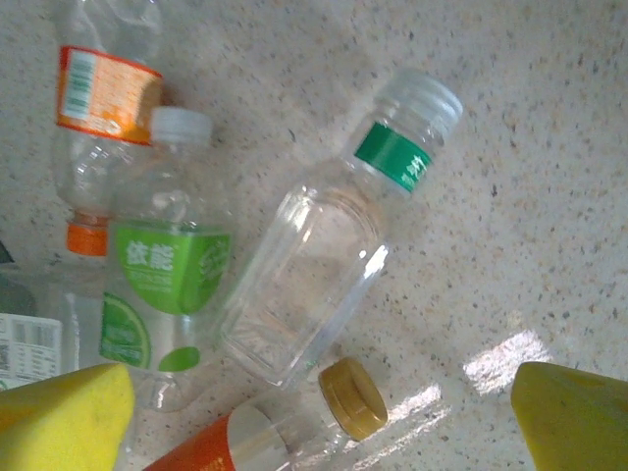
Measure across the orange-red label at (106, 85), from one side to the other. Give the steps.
Physical size ≈ 4.0 cm
Opposite edges: (95, 133), (114, 57)
Size in pixels = √((114 − 95)² + (133 − 57)²) = 78 px
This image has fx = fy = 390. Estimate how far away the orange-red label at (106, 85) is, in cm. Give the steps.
Distance = focal length × physical size ÷ size in pixels = 390 × 4.0 ÷ 78 = 20.0 cm
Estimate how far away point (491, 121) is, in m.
0.207
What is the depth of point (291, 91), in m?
0.229
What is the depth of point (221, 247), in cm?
21.9
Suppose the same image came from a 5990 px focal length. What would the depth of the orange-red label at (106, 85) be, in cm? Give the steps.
Distance = focal length × physical size ÷ size in pixels = 5990 × 4.0 ÷ 78 = 307.2 cm
